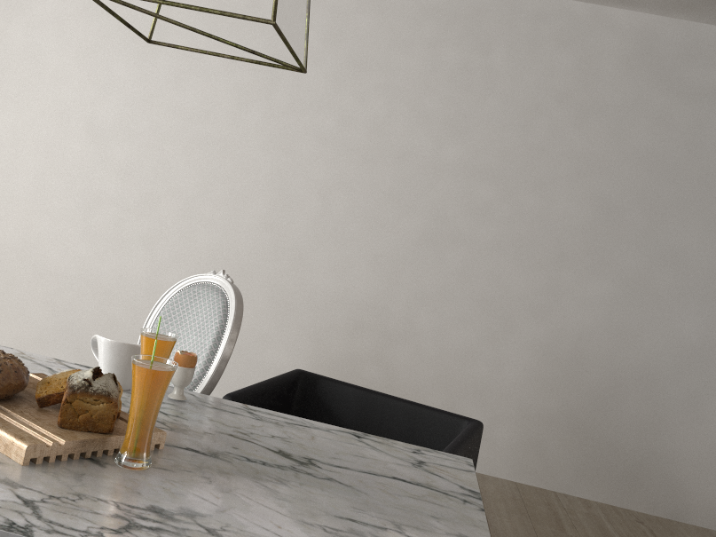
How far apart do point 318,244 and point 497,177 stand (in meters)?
0.95

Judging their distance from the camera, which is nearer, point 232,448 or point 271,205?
point 232,448

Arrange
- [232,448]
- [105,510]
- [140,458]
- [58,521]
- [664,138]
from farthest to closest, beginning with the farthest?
1. [664,138]
2. [232,448]
3. [140,458]
4. [105,510]
5. [58,521]

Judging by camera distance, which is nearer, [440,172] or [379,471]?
[379,471]

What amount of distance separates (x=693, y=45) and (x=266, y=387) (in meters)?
2.90

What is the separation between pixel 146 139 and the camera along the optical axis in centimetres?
404

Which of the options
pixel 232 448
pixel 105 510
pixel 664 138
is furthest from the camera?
pixel 664 138

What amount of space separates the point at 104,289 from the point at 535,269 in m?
2.20

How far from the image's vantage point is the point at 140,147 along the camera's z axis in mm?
4049

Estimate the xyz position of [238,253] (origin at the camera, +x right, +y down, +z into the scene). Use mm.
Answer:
(-613, -78, 4012)

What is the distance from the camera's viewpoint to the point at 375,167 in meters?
3.95

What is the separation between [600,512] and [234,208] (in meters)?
2.28

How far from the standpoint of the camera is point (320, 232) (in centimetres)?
398

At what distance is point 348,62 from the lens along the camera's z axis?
13.0 feet

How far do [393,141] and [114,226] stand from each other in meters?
1.51

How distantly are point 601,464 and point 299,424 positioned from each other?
103 inches

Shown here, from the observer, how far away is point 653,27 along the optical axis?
3822mm

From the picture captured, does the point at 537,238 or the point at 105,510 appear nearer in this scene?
the point at 105,510

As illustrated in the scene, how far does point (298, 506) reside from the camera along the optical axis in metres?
1.19

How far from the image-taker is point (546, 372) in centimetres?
389

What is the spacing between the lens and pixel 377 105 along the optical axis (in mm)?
3941

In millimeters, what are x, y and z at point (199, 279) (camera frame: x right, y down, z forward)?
(-448, 30, 2213)

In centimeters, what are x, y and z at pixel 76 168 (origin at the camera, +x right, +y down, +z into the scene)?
(-147, -53, 408)
